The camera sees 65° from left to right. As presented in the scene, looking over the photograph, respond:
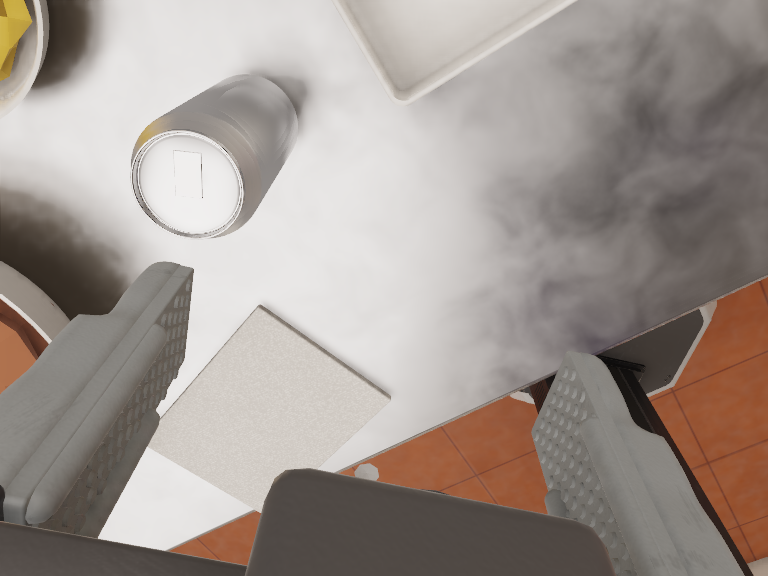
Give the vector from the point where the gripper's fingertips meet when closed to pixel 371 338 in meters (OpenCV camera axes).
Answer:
(-0.008, 0.027, 0.378)

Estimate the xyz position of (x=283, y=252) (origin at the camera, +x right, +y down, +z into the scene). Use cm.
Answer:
(-8.3, -2.9, 49.9)

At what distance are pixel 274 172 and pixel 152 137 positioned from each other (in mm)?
79

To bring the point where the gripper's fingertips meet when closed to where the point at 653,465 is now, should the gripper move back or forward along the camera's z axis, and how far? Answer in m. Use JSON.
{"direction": "back", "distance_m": 0.039}

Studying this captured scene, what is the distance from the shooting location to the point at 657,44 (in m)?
0.421

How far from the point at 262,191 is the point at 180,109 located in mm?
58

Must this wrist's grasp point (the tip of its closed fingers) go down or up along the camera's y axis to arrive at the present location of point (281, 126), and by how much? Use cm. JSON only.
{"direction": "up", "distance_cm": 12.0}

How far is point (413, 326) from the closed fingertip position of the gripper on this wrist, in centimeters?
37.3

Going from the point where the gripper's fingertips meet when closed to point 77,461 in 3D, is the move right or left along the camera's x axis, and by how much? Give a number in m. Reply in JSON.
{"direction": "left", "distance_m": 0.043}

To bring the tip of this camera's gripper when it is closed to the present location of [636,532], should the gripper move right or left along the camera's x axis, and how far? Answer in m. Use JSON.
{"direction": "right", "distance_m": 0.046}

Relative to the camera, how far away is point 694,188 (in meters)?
0.468

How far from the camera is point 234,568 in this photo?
2.67 inches

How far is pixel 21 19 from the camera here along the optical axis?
397mm

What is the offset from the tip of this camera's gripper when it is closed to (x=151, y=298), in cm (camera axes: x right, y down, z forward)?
(-4.7, -1.5, -2.8)

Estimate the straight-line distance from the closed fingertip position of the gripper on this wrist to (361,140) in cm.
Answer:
32.5

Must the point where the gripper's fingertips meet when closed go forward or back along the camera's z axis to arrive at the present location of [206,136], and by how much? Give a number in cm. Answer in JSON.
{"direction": "forward", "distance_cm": 14.0}

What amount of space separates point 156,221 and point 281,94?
15.0 centimetres

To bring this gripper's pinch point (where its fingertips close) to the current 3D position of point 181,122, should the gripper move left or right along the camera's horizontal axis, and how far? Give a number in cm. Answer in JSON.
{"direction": "left", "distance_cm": 9.8}

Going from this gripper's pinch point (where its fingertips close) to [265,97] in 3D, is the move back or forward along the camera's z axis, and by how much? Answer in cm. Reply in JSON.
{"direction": "forward", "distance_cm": 23.0}

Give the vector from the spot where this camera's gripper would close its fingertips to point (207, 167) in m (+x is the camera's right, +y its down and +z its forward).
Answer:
(-0.087, -0.078, 0.149)
